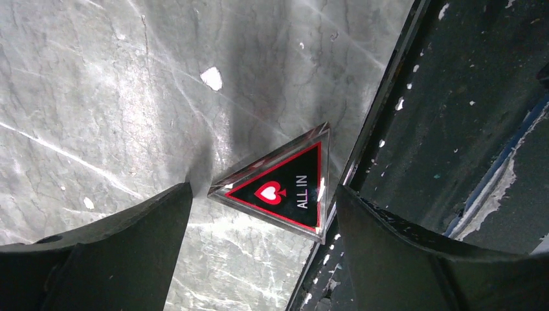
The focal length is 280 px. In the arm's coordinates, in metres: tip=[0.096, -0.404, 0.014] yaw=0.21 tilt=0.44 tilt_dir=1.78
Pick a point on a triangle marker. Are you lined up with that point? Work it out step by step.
Triangle marker: pixel (275, 190)
Going straight down, the gripper lands at: (262, 190)
Offset right in the picture: about 0.008 m
Offset up in the picture: about 0.002 m
Picture right, in the arm's axes = (cos(yaw), sin(yaw)) = (cos(0.21), sin(0.21)) = (0.978, 0.208)
Picture up, in the arm's axes = (-sin(yaw), cos(yaw)) = (-0.208, 0.978)
Move = offset right * picture right + offset up * picture up = 0.008 * (0.978, 0.208) + 0.002 * (-0.208, 0.978) = (0.007, 0.004) m
Target = tip + move = (0.096, -0.404) + (0.007, 0.004) = (0.103, -0.400) m
Length of the move = sqrt(0.007^2 + 0.004^2) = 0.008 m
Lined up (within 0.02 m)? 0.008 < 0.02, so yes
